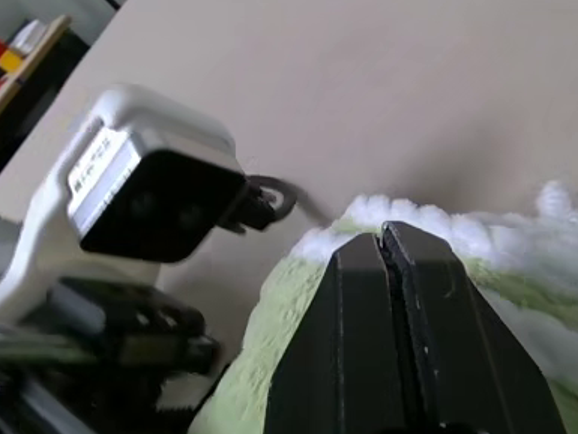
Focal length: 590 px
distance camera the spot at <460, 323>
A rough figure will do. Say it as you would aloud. Seven centimetres.
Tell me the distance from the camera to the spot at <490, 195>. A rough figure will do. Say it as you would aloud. Eighteen centimetres.
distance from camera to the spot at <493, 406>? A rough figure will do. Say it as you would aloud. Six centimetres.
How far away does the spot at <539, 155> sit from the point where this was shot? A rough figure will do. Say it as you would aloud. Seventeen centimetres.
